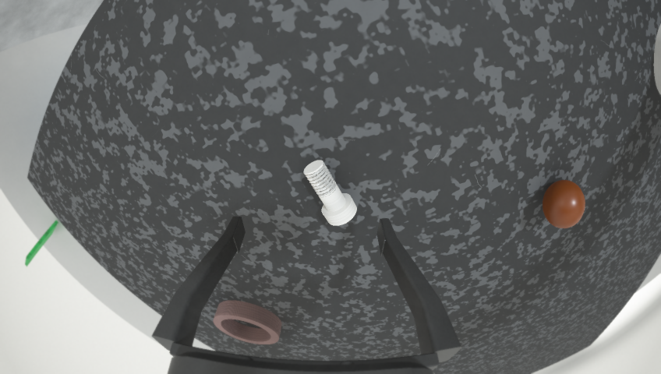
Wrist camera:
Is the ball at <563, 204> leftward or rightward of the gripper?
right
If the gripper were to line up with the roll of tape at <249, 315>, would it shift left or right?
left
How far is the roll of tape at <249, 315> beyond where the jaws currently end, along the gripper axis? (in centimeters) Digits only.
4.1
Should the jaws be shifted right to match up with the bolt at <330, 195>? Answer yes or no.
Yes
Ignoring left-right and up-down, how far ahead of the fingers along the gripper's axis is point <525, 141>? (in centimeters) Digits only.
4.0
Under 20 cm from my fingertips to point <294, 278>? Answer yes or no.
Yes
